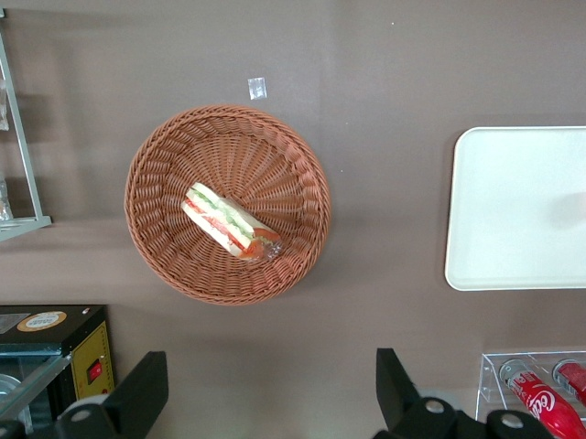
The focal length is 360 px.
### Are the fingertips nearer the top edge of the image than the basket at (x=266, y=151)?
No.

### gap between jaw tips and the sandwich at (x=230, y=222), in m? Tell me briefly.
Around 0.318 m, I'd say.

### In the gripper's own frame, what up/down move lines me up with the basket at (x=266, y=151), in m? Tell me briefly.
The gripper should go 0.099 m up.

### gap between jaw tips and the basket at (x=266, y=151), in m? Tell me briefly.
Around 0.407 m, I'd say.

